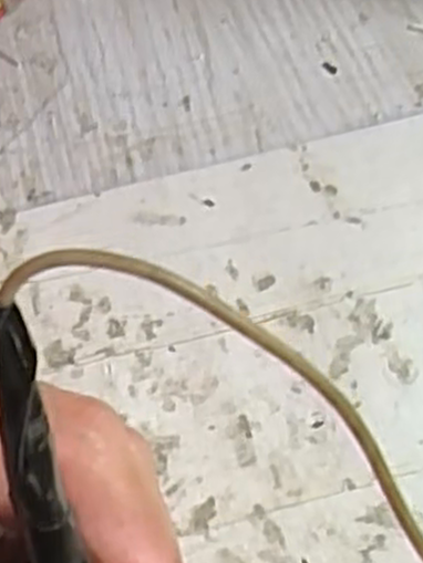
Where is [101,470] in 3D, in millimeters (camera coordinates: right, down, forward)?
(-16, 28, 129)

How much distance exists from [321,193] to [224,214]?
2.8 cm

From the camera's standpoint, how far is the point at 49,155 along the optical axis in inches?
10.03

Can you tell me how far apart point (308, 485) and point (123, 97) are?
131 millimetres

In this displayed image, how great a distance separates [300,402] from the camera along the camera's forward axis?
8.50 inches

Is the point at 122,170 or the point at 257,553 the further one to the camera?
the point at 122,170

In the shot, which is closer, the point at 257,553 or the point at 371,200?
the point at 257,553

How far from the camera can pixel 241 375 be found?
8.61 inches

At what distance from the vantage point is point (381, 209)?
9.67 inches

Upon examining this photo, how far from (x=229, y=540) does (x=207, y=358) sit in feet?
0.150

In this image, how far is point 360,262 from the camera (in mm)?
237

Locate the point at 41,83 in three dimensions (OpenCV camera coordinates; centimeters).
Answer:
(-5.3, -6.2, 27.1)

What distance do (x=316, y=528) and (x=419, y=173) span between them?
10.6 centimetres

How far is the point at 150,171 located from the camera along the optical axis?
0.829 feet

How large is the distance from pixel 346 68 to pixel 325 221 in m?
0.057

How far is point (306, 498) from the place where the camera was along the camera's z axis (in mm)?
205

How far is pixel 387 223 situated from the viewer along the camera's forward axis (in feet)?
0.799

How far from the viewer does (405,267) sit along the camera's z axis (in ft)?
0.775

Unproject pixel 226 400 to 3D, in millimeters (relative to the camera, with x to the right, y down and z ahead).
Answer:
(4, 30, 216)

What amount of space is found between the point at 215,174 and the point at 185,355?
59 mm
